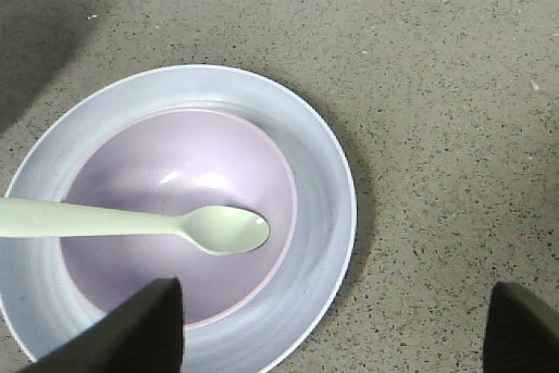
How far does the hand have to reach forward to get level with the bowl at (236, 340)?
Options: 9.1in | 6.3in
6.3in
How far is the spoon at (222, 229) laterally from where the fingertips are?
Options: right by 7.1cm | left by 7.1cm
left by 7.1cm
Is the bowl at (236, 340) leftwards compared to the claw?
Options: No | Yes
Yes
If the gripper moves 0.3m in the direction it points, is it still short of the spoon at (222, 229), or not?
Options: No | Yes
No
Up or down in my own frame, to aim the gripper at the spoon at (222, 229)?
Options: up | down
down
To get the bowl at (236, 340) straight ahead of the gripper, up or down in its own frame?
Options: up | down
down
